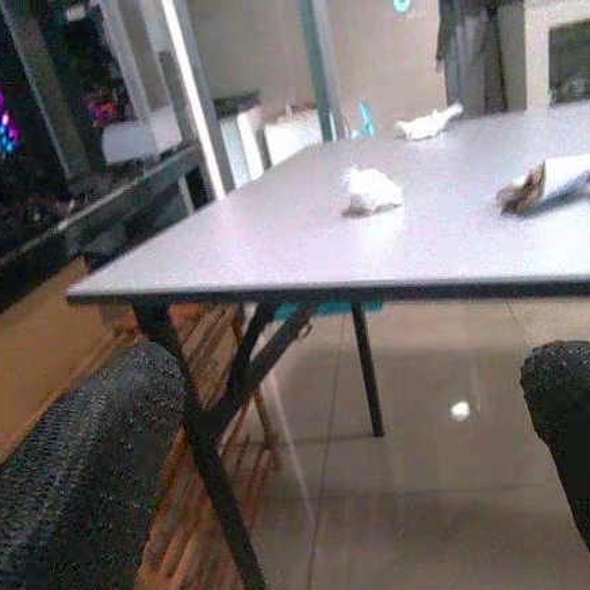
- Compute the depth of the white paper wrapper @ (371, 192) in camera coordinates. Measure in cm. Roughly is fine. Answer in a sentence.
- The camera's distance to the white paper wrapper @ (371, 192) comes out to 61 cm.
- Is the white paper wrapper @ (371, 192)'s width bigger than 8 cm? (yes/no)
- no
